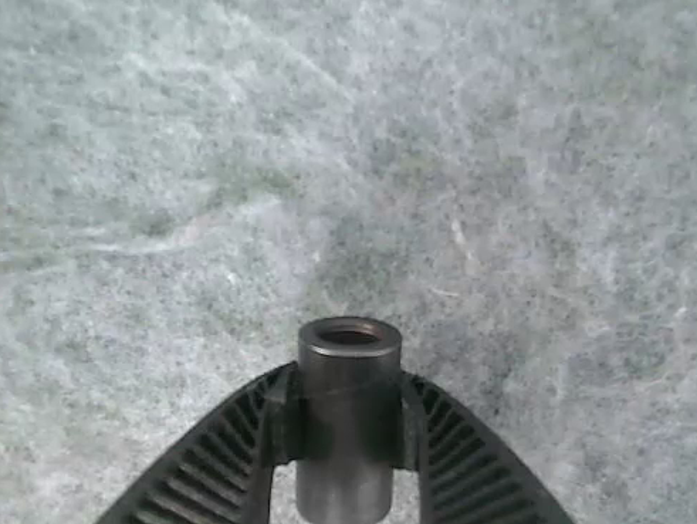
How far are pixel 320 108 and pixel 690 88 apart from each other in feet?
0.231

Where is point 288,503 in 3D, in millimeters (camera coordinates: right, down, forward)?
(-13, 52, 137)

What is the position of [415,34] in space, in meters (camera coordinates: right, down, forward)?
(0.013, -0.043, 0.123)

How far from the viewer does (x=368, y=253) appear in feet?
0.424

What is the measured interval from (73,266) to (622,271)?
0.363ft

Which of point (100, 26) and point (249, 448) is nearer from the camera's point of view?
point (249, 448)

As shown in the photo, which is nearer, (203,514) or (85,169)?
(203,514)

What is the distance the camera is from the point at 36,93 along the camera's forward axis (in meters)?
0.131

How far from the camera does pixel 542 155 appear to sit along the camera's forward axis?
0.403ft

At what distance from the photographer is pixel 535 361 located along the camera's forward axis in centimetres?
12.8

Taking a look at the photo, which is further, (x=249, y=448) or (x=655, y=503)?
(x=655, y=503)

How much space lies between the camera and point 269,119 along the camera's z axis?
12.8cm

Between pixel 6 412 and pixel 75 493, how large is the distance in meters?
0.022

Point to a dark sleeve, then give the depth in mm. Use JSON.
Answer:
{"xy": [347, 362], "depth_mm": 107}

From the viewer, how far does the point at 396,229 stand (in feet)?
0.420

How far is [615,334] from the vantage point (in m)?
0.126

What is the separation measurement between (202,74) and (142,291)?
45 millimetres

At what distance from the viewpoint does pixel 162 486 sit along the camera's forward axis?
0.091 metres
